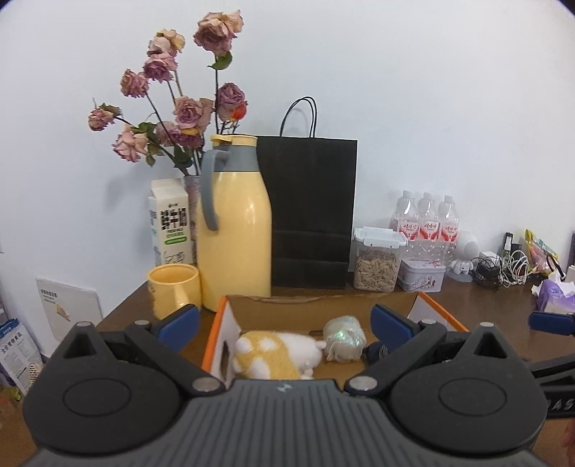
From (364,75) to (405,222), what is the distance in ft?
1.28

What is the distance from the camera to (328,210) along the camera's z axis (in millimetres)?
553

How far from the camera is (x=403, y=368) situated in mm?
66

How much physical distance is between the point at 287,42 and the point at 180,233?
0.54 m

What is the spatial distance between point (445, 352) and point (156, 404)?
95 millimetres

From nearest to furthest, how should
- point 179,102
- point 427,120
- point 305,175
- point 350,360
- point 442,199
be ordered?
point 350,360, point 179,102, point 305,175, point 427,120, point 442,199

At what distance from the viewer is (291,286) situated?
0.60 meters

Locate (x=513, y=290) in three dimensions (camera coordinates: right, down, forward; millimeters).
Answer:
(643, 141, 542)

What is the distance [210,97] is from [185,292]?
0.50m

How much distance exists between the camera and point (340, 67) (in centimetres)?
56.8

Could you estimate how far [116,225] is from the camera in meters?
0.70

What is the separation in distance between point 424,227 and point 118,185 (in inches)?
33.83

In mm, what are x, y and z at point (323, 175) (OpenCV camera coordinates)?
(78, -132, 538)

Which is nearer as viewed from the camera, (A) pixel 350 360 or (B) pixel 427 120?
(A) pixel 350 360

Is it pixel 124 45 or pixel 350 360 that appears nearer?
pixel 350 360

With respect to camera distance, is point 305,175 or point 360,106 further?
point 360,106

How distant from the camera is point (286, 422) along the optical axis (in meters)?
0.05

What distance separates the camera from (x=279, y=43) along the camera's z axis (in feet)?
1.82

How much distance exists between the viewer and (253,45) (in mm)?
559

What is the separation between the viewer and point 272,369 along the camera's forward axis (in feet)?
0.80

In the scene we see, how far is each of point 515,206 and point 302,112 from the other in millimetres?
732

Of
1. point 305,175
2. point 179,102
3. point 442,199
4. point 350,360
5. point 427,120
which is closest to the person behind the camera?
point 350,360

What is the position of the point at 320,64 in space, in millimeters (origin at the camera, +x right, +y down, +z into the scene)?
(87, -443, 569)
